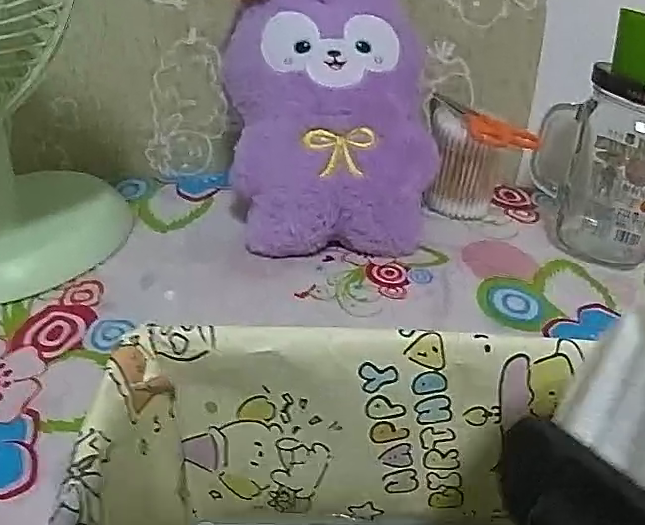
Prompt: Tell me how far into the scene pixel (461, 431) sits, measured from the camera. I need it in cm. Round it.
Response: Its depth is about 19 cm.

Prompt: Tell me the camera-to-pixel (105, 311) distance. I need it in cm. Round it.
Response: 34 cm, roughly.

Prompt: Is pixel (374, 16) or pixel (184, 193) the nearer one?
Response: Pixel (374, 16).

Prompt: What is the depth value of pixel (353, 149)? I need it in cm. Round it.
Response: Roughly 38 cm.

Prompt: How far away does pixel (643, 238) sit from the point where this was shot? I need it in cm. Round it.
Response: It's roughly 40 cm from the lens.

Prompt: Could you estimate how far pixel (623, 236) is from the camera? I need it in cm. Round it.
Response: About 40 cm.

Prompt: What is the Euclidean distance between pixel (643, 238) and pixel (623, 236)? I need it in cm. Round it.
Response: Approximately 2 cm.

